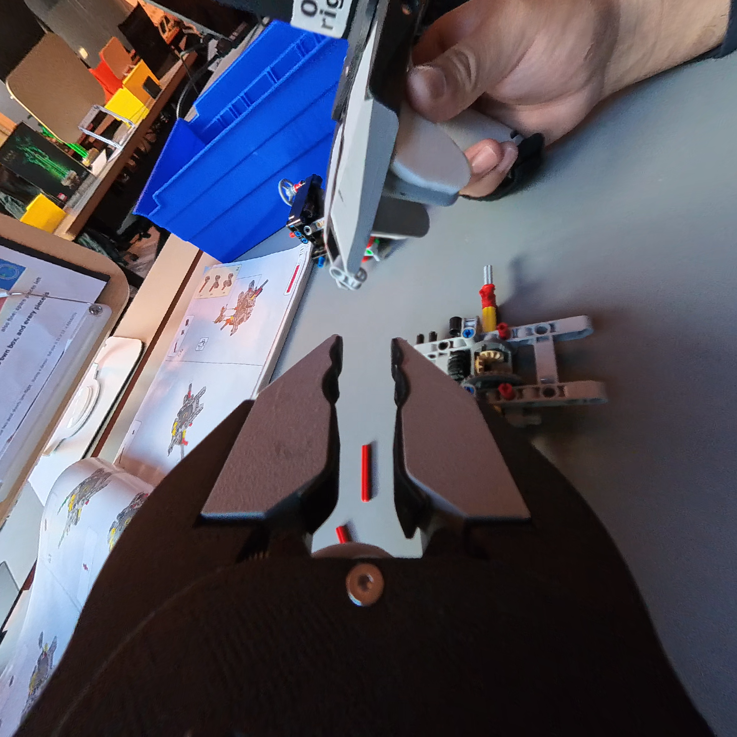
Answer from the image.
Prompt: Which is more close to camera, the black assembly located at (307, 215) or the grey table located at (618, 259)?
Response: grey table

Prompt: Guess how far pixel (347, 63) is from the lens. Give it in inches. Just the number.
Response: 6.4

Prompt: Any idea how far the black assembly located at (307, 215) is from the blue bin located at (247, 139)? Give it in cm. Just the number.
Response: 9.7

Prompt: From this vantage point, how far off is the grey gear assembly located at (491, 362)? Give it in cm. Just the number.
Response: 15.8

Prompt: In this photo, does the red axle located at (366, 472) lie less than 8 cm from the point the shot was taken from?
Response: No

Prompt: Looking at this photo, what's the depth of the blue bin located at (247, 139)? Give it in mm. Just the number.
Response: 272

